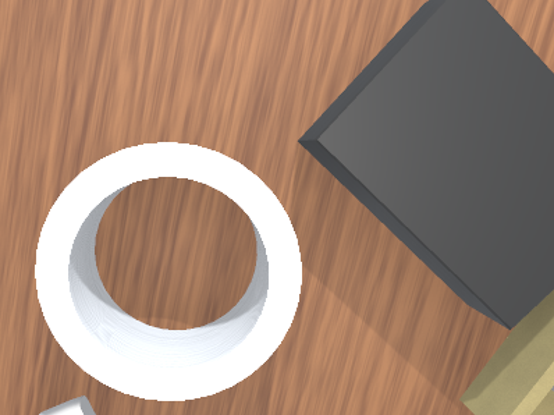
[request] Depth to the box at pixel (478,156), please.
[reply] 21.2 centimeters
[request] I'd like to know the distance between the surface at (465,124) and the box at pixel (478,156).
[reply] 1.3 centimeters
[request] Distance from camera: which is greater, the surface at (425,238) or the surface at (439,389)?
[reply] the surface at (439,389)
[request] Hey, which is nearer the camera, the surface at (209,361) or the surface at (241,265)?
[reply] the surface at (209,361)
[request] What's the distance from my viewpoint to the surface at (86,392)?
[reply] 23.9 centimeters
